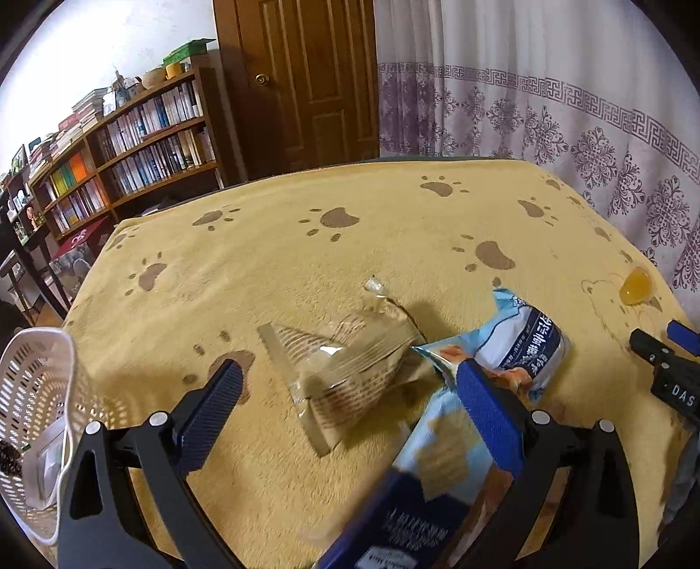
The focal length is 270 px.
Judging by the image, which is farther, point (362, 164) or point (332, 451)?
point (362, 164)

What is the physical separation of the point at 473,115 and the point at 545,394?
917 millimetres

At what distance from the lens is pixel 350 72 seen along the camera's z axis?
1096 millimetres

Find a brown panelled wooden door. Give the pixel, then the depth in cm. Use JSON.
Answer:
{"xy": [306, 83], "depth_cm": 111.1}

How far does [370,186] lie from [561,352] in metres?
0.289

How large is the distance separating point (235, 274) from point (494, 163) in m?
0.424

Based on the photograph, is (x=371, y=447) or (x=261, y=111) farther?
(x=261, y=111)

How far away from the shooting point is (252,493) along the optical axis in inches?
4.42

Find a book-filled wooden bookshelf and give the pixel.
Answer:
(131, 149)

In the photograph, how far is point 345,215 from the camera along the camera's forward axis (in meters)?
0.288

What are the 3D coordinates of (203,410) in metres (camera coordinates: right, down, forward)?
(-0.048, 0.041, 0.073)

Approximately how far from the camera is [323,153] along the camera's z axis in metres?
1.408

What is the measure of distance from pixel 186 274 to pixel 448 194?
316 millimetres

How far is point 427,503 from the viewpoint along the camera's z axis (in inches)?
3.37

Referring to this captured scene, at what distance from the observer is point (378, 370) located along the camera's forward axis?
12.5 centimetres

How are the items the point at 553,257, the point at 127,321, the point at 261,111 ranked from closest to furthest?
1. the point at 127,321
2. the point at 553,257
3. the point at 261,111

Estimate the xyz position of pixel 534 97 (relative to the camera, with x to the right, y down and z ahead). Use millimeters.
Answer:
(447, -452, 403)

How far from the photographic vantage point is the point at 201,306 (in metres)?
0.209

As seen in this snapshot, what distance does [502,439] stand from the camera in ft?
0.211
